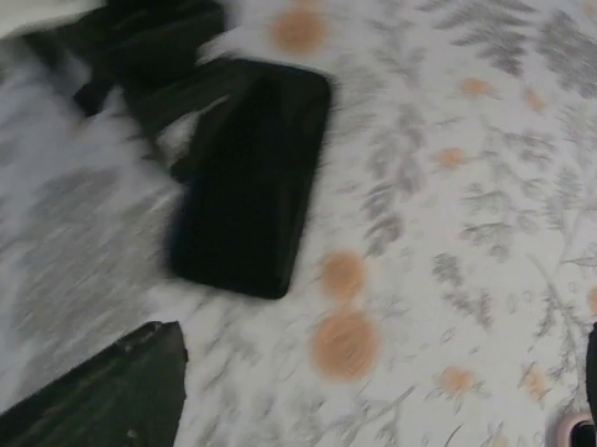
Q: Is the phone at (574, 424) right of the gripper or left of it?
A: right
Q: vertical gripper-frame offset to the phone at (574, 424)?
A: down by 7.4 inches
